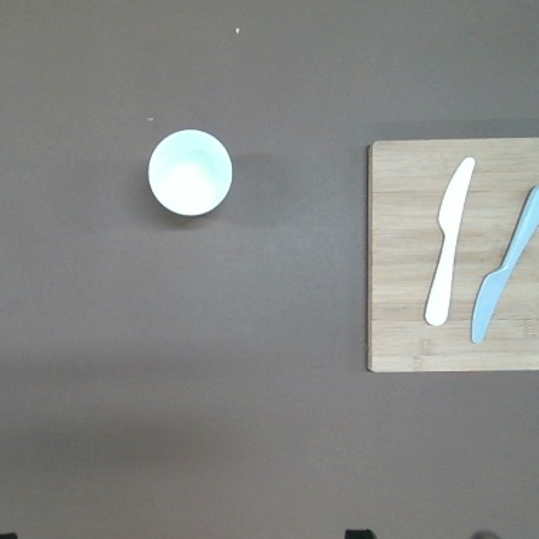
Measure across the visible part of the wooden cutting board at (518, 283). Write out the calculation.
Actual size ~ 23.6 cm
Opposite edges: (516, 140), (520, 369)
Apparent size = sqrt((520 - 516)**2 + (369 - 140)**2) = 229 px
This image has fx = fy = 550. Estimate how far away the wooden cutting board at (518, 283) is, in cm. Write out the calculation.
Distance from the camera = focal length * actual size / apparent size = 550 * 23.6 / 229 = 56.7 cm
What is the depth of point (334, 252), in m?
0.583
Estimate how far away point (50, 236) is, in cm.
58.9
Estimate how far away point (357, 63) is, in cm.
56.5
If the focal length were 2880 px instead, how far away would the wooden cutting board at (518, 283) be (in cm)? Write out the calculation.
Distance from the camera = focal length * actual size / apparent size = 2880 * 23.6 / 229 = 296.8 cm
